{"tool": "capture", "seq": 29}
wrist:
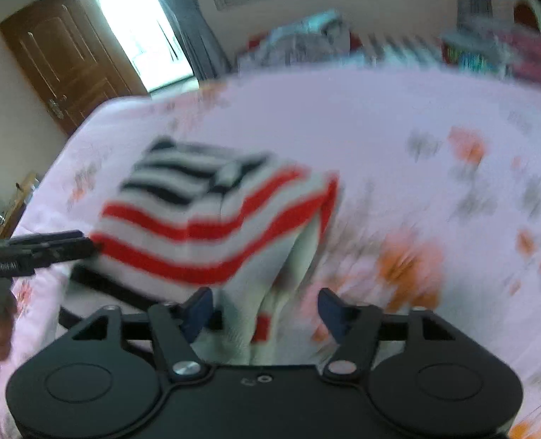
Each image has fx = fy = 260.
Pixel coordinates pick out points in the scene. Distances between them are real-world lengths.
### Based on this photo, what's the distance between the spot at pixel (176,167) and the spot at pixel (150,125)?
About 25.8 centimeters.

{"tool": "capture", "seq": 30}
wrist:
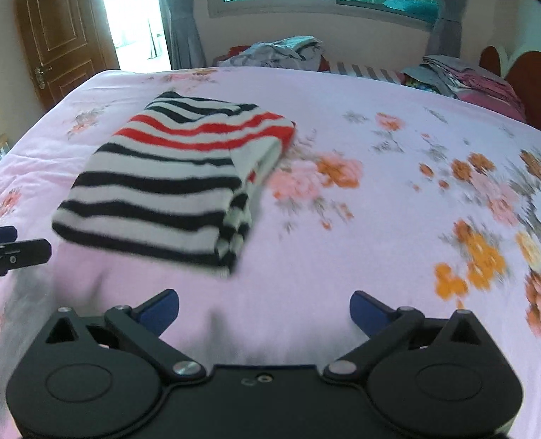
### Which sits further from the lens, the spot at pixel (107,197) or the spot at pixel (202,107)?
The spot at pixel (202,107).

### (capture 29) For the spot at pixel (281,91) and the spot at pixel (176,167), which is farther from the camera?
The spot at pixel (281,91).

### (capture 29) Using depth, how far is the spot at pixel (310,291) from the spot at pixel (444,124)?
About 26.8 centimeters.

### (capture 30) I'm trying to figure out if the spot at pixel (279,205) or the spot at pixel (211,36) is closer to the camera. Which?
The spot at pixel (279,205).

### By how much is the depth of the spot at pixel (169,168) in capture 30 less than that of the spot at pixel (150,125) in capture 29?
22.3 centimeters.

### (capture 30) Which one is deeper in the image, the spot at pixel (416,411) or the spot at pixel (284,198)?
The spot at pixel (284,198).

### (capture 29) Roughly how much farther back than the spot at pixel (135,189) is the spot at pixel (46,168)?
About 116.7 centimeters.

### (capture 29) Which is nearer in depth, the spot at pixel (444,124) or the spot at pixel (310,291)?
The spot at pixel (310,291).

